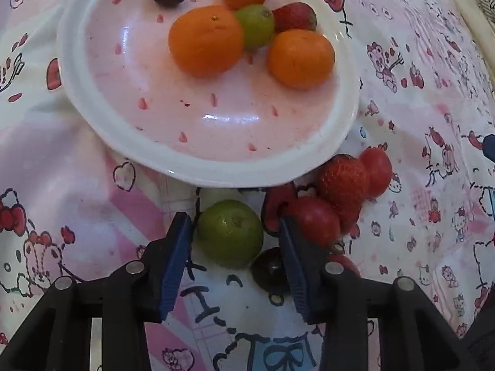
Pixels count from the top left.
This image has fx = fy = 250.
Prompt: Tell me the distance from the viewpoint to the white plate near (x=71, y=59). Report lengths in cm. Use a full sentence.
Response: The white plate near (x=71, y=59) lies at roughly 9.9 centimetres from the camera.

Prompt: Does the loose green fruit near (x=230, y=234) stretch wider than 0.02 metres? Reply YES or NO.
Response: YES

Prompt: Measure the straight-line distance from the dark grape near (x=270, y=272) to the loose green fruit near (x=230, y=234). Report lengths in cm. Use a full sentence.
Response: A string stretched from the dark grape near (x=270, y=272) to the loose green fruit near (x=230, y=234) would measure 2.8 centimetres.

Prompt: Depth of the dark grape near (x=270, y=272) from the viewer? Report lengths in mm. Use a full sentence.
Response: The range from the camera to the dark grape near (x=270, y=272) is 111 millimetres.

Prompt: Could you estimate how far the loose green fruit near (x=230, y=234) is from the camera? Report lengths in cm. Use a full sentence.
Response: From where the picture was taken, the loose green fruit near (x=230, y=234) is about 10.8 centimetres away.

